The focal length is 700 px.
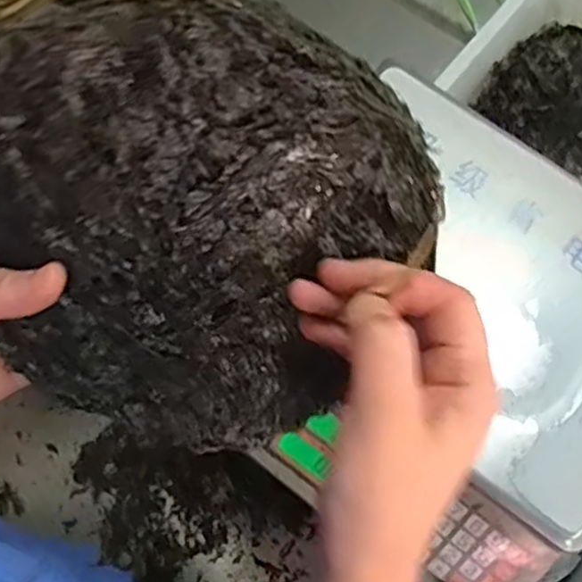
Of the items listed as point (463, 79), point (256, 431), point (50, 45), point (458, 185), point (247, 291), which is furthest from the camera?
point (463, 79)

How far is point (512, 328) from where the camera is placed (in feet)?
1.629

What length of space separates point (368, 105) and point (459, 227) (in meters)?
0.274

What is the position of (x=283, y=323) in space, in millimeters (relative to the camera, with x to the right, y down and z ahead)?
(-3, 16, 319)

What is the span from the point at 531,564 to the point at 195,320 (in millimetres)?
315

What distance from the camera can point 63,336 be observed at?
31.6 cm

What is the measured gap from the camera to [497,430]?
471 mm

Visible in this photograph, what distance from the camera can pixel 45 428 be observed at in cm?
75.8

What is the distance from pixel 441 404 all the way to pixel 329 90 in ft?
0.401

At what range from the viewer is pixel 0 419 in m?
0.765

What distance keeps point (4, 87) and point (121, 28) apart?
0.045 m

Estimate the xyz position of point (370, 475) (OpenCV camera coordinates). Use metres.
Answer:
(0.029, 0.068, 0.249)

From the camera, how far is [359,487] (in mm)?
250

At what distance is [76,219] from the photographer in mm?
284

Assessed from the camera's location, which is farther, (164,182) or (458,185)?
(458,185)

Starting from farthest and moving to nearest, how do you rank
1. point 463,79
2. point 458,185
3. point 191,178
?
point 463,79, point 458,185, point 191,178

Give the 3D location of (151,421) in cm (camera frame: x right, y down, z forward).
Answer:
(-6.8, 6.5, 34.3)

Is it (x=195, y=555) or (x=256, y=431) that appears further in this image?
(x=195, y=555)

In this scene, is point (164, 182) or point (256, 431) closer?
point (164, 182)

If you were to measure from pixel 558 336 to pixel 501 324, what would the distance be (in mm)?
42

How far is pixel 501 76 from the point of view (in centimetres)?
79.2

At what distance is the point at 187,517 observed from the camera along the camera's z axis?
2.325ft

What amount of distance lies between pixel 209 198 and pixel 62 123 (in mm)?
56
